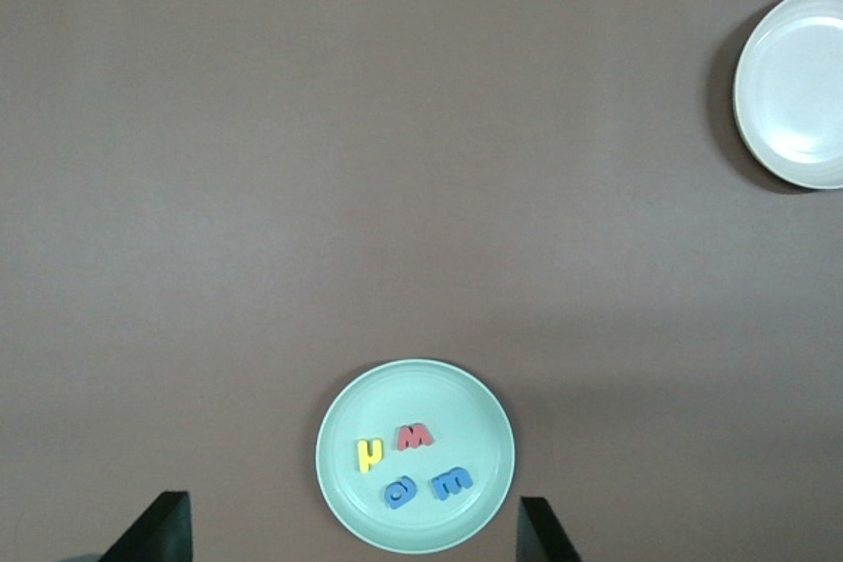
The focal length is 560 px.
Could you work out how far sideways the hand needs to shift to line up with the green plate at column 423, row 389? right 4 cm
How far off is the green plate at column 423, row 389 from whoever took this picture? 57 cm
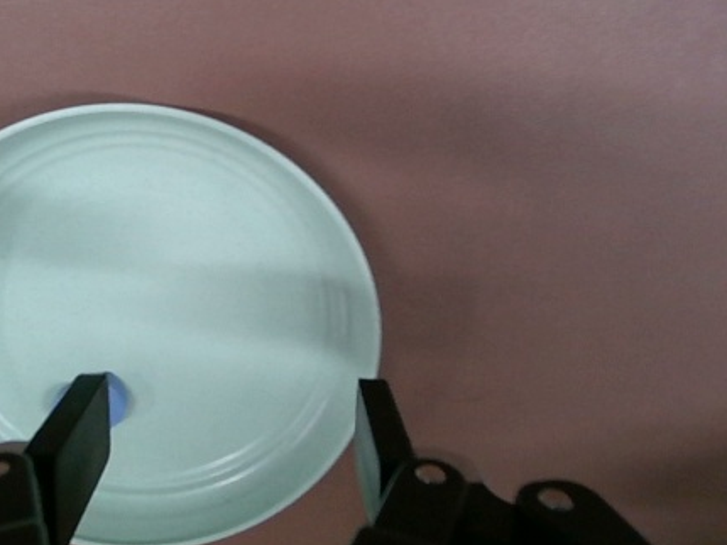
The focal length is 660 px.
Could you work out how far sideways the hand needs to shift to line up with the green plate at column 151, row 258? left 4 cm
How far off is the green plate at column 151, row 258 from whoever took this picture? 28 cm
